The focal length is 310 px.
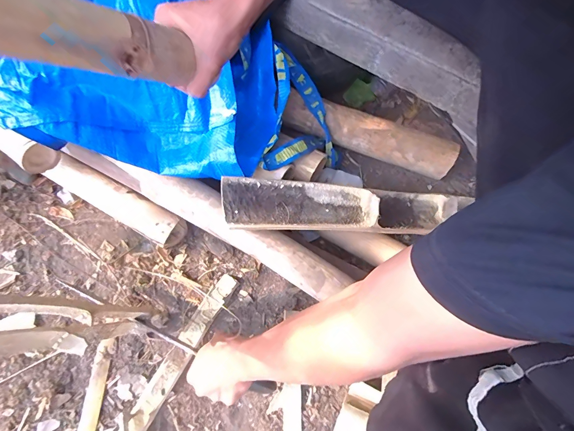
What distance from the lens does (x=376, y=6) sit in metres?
0.496

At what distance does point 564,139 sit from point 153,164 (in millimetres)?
516

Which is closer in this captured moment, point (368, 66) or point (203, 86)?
point (203, 86)

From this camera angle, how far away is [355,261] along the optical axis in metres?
0.635

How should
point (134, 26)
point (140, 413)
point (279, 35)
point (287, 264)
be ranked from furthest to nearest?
1. point (279, 35)
2. point (140, 413)
3. point (287, 264)
4. point (134, 26)

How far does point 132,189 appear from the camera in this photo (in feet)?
2.117

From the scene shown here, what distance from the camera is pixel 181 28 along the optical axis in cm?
34.2

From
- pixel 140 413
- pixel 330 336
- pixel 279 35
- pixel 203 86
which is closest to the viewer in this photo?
pixel 330 336

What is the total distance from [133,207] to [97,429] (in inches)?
15.48

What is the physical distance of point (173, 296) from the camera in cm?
62.2

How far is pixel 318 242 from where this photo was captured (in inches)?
25.58

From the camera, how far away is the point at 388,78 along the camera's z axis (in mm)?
534

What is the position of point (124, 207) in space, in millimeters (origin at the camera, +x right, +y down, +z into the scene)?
(-331, -16, 637)

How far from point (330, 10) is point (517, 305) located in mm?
521

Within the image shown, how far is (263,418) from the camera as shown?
0.538 metres

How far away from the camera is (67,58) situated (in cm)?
26.0

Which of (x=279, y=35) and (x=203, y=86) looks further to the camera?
(x=279, y=35)

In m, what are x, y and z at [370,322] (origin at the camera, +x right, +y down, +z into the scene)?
(0.057, 0.072, 0.212)

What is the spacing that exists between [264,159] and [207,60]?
0.218m

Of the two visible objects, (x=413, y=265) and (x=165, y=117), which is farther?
(x=165, y=117)

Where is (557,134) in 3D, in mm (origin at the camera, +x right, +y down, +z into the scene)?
(186, -56, 216)

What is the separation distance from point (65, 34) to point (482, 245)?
32.4cm

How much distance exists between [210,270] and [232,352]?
247 mm
